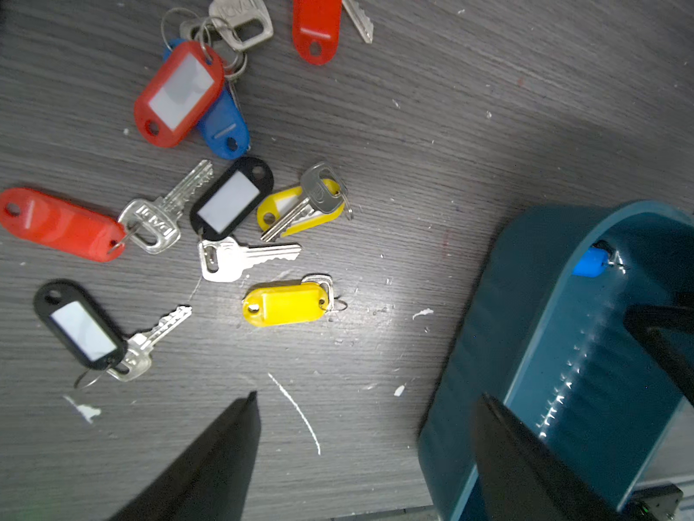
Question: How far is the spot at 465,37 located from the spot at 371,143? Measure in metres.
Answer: 0.075 m

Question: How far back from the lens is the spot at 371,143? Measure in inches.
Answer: 6.4 in

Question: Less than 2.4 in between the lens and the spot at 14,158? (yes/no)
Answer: no

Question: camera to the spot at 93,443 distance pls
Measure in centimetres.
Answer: 17.7 cm

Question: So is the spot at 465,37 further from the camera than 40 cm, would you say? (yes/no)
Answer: no

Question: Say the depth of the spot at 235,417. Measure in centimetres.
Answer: 8.4 cm

